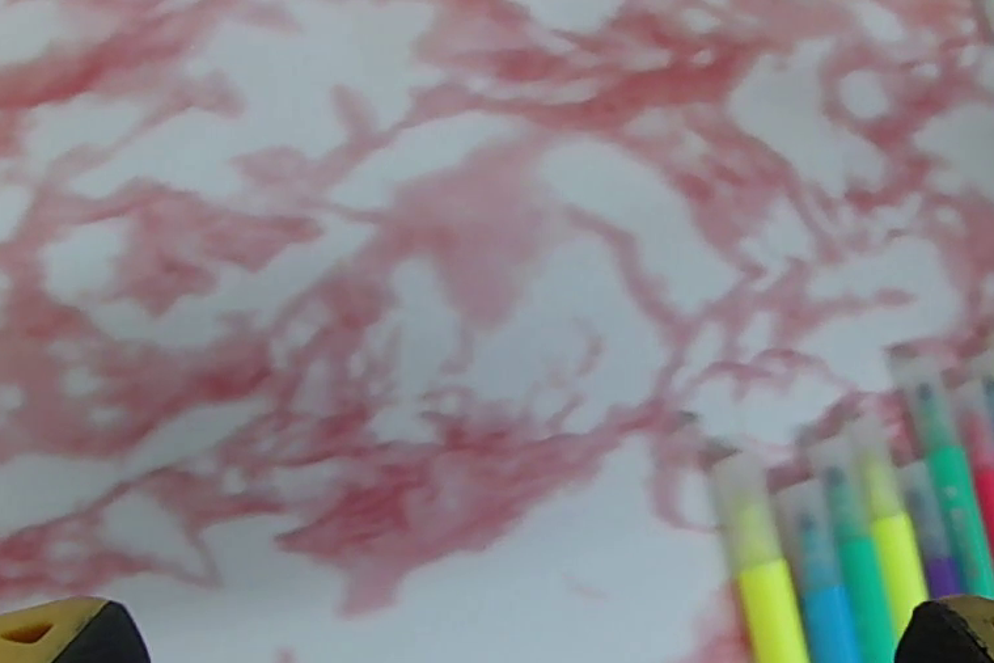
Starting at the middle of the photo, does the path to the green pen @ column 858, row 560 head away from or towards the right border?

towards

Of two statements, 'the green pen @ column 858, row 560 is left of the centre' and 'the green pen @ column 858, row 560 is right of the centre', which is true, the second or the first?

the second

